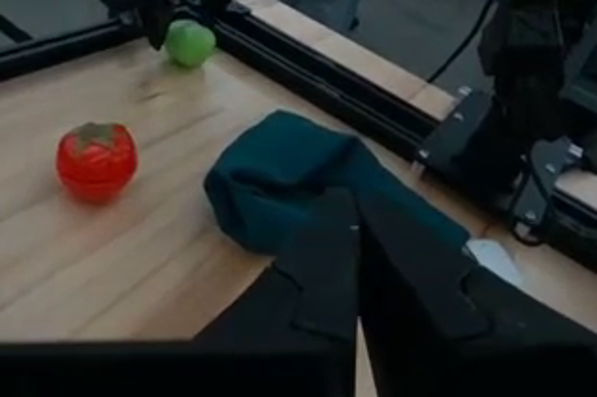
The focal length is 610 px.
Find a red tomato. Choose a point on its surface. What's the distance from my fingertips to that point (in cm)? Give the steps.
Where the fingertips would meet: pixel (355, 225), depth: about 11.0 cm
Red tomato: pixel (96, 149), depth: about 41.0 cm
Forward = object depth - fingertip depth = 41.0 - 11.0 = 30.0 cm
Right of the fingertips: about -14.6 cm
Down from the fingertips: about 0.1 cm
Total distance = sqrt(forward^2 + right^2 + down^2) = sqrt(30.0^2 + (-14.6)^2 + 0.1^2) = 33.4 cm
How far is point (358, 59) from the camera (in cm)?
75.4
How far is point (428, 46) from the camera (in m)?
3.331
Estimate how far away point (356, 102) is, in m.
0.639
